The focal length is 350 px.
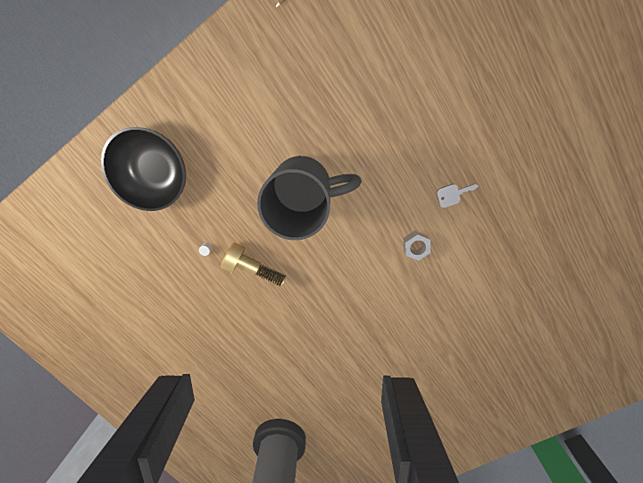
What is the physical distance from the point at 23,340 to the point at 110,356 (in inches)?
5.29

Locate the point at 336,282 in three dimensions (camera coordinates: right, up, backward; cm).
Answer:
(2.1, -5.8, -49.5)

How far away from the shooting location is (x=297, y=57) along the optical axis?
1.293 feet

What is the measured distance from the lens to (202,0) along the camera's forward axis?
1164mm

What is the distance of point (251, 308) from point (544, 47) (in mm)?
486

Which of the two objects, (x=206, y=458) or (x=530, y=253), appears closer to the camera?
(x=530, y=253)

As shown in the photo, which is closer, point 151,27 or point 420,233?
point 420,233

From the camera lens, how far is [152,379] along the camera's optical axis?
0.568 m

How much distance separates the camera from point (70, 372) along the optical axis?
1.859ft

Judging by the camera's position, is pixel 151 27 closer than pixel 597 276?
No

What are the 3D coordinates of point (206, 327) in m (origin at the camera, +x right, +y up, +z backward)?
(-0.174, -0.131, -0.529)

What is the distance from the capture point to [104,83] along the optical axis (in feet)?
4.147

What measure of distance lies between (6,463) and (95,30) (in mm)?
2392

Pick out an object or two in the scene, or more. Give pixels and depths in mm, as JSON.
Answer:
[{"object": "mug", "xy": [300, 197], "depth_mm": 448}, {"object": "bolt", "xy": [249, 265], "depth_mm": 459}, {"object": "key", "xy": [452, 194], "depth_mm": 442}, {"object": "cap", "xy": [205, 249], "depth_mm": 468}, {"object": "bowl", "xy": [143, 168], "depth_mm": 440}, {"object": "nut", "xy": [421, 249], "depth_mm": 466}]

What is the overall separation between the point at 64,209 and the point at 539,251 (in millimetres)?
642

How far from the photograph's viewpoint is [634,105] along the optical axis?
40.4cm

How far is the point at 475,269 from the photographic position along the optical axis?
483mm

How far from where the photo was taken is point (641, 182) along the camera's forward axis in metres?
0.435
